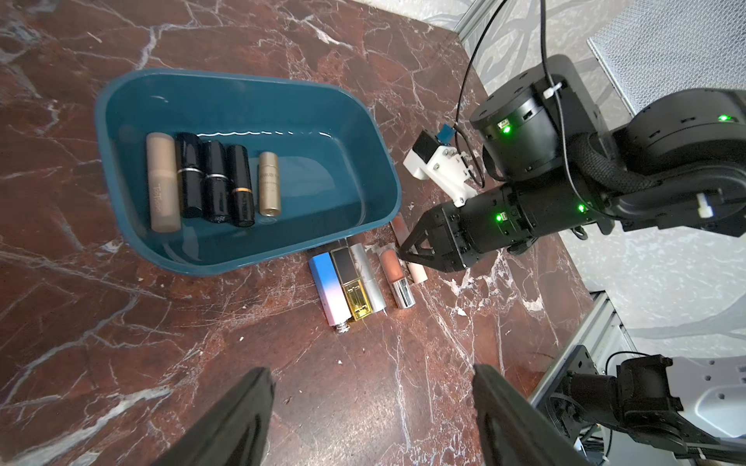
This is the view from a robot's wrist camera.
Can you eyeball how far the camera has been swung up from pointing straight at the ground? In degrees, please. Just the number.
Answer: 37
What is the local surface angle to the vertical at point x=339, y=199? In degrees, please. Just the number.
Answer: 89
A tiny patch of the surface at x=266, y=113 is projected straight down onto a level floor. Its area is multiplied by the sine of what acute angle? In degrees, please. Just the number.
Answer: 8
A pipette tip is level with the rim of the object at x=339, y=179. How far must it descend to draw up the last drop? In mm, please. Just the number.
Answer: 63
